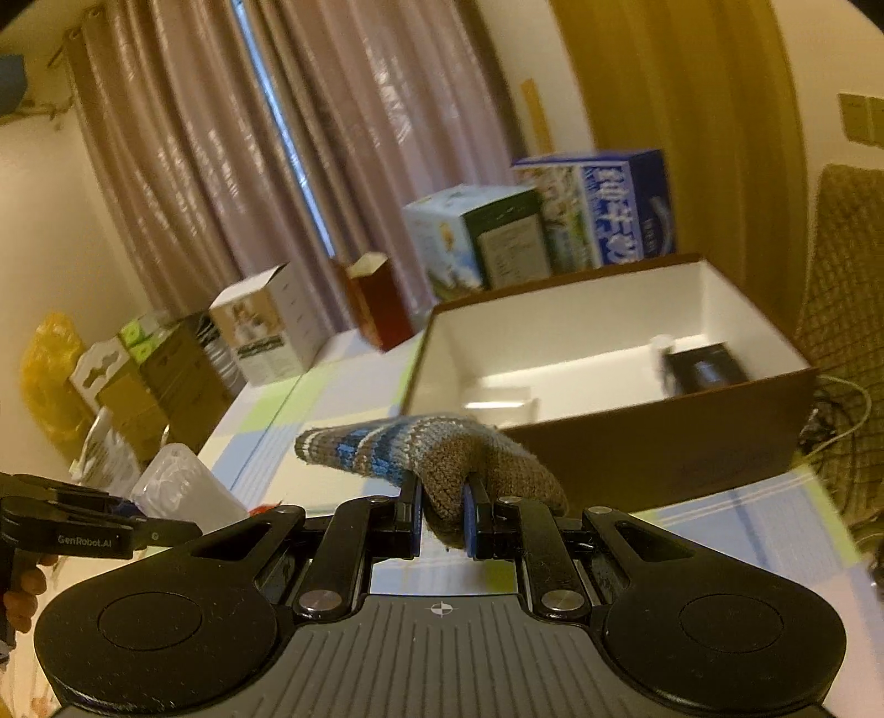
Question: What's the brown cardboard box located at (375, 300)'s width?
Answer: 0.089 m

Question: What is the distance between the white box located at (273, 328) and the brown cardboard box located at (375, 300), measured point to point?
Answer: 0.193 m

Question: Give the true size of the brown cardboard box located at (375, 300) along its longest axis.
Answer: 0.163 m

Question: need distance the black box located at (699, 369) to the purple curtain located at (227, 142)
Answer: 1.706 m

